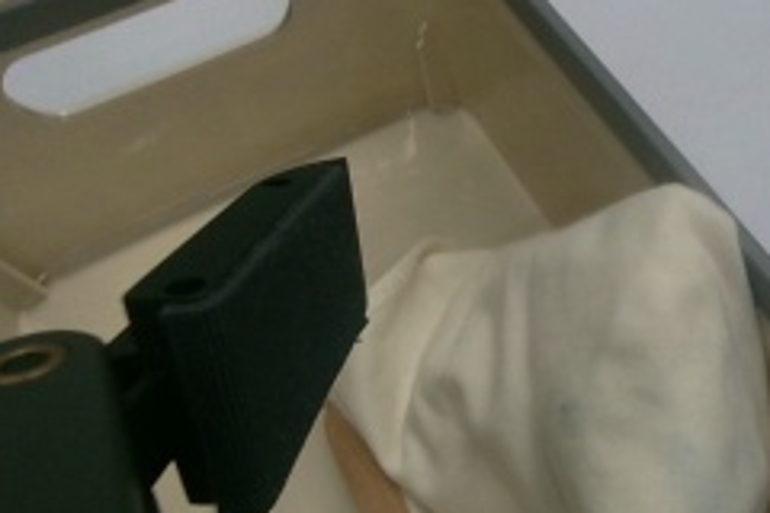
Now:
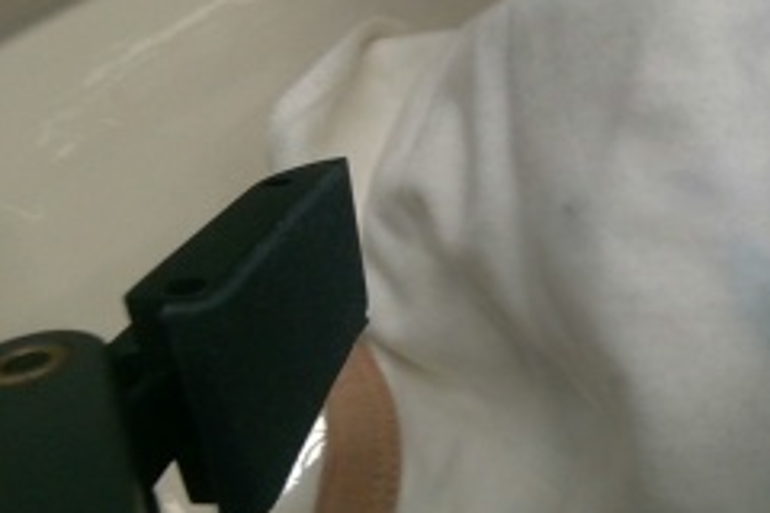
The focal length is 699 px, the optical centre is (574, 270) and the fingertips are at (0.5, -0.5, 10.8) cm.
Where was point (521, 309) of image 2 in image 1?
[527, 478]
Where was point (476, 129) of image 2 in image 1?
[503, 339]
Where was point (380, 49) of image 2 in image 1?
[432, 261]
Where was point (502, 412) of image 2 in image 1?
out of view
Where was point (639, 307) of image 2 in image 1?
[608, 481]
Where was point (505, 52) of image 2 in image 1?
[528, 284]
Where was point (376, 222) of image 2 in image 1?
[421, 401]
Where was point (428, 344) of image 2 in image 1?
[453, 501]
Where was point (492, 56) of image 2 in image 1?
[518, 284]
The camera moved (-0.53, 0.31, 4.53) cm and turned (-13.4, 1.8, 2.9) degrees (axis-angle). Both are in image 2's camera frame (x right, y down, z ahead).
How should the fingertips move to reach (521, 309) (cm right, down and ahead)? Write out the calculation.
Match in image 1: (527, 478)
Lens distortion: small
Without the rotation = (527, 478) rotated by (13.4, -1.8, -2.9) degrees = (513, 312)
Parallax in x = 513 - 521 = -8 px, too small to triangulate
Depth by eye ≈ 11.9 cm
Right of the camera = (x - centre x) × depth / focal length = (521 - 574) × 11.9 / 699 = -0.9 cm
Down from the camera = (y - centre y) × depth / focal length = (309 - 270) × 11.9 / 699 = 0.7 cm
Offset = (right, down, depth) - fingertips = (-0.9, 0.7, 11.9) - (0.5, -0.5, 10.8) = (-1.4, 1.2, 1.1) cm
Between the fingers? maybe
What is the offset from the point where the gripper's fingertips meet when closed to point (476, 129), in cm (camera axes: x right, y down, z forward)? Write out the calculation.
Match in image 1: (503, 339)
Lens distortion: small
Without the rotation = (503, 339) rotated by (13.4, -1.8, -2.9) degrees = (480, 179)
Parallax in y = 179 - 129 = 50 px
Pixels from centre = 179 - 270 = -91 px
Depth = (focal length × move down - pixels from centre × move ahead) / parallax = (699 × 0.31 - (-91) × 4.53) / 50 = (216.69 - (-412.23)) / 50 = 628.92 / 50 = 12.6 cm
Right of the camera = (x - centre x) × depth / focal length = (476 - 574) × 12.6 / 699 = -1.8 cm
Down from the camera = (y - centre y) × depth / focal length = (129 - 270) × 12.6 / 699 = -2.5 cm
Offset = (right, down, depth) - fingertips = (-1.8, -2.5, 12.6) - (0.5, -0.5, 10.8) = (-2.3, -2.0, 1.8) cm
Between the fingers? no
